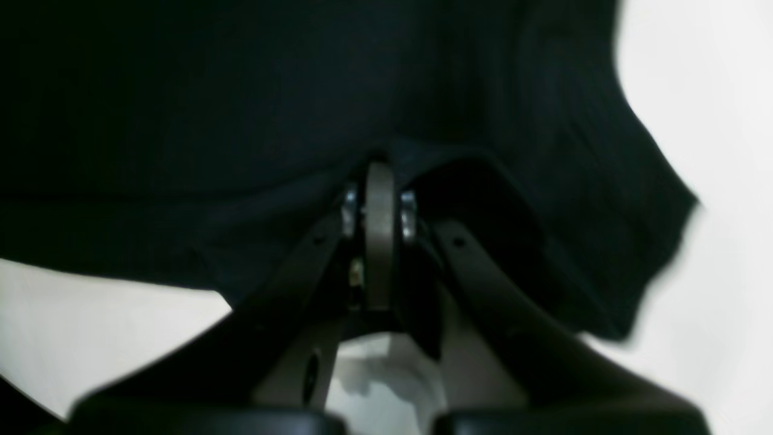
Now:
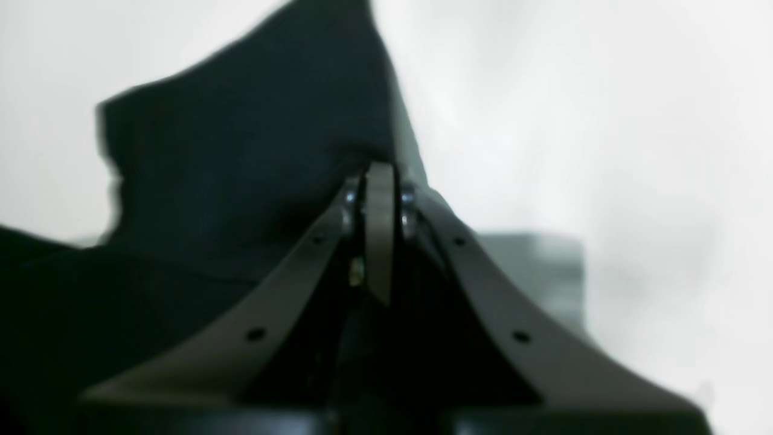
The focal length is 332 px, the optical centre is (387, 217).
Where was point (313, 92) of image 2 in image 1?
out of view
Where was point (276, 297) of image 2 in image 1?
on the gripper
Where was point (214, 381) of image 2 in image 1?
on the gripper
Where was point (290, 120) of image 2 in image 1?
out of view
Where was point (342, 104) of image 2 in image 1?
out of view
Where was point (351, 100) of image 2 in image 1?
out of view
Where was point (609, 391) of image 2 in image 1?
on the gripper
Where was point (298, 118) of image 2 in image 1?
out of view
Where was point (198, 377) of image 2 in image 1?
on the gripper
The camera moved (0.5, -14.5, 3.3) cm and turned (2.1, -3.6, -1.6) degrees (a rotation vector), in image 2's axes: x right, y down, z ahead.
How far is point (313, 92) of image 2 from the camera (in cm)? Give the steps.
Match in image 1: out of view, so can't triangulate
Depth by eye ≈ 15.5 cm
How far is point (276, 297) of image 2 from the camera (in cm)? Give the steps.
Match in image 1: it moves with the camera, so can't triangulate
Depth by eye ≈ 6.7 cm
